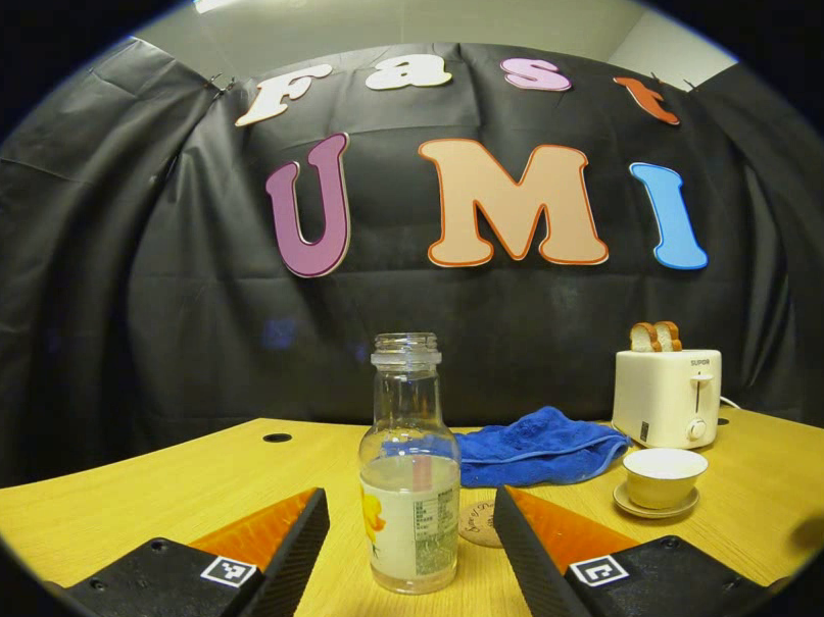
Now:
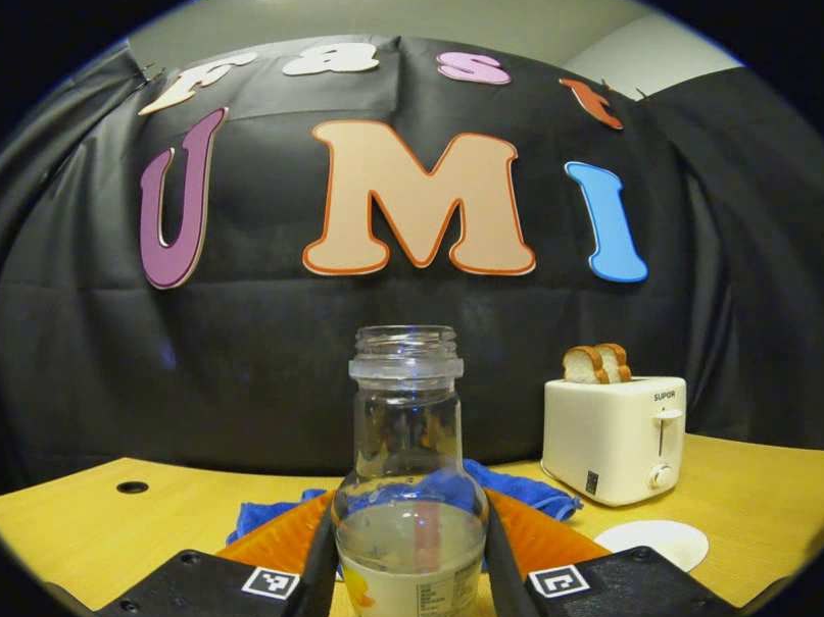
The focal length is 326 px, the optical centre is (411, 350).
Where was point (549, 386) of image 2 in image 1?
[619, 354]
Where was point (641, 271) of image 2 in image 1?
[701, 260]
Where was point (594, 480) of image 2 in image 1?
[646, 429]
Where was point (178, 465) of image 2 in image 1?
[310, 421]
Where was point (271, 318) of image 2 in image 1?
[401, 303]
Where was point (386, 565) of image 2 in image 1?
moved
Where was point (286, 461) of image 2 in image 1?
hidden
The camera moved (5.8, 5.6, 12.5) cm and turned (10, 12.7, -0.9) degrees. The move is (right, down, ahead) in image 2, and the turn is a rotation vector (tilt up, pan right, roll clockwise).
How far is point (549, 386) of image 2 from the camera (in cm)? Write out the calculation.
In image 1: (619, 354)
Lens distortion: too large to triangulate
Estimated depth: about 44.5 cm
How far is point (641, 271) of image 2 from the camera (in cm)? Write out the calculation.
In image 1: (701, 260)
Lens distortion: too large to triangulate
Estimated depth: about 49.6 cm
